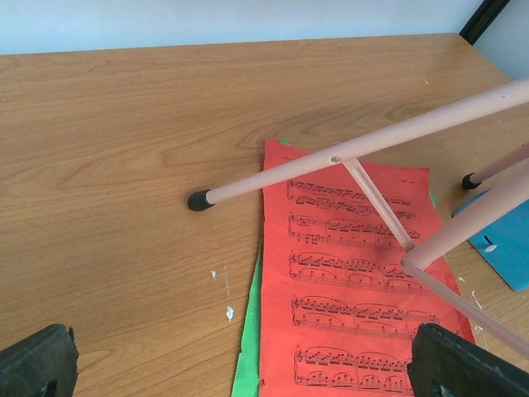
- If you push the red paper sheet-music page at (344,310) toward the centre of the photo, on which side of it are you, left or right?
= right
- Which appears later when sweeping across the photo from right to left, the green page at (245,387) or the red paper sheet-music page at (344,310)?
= the green page
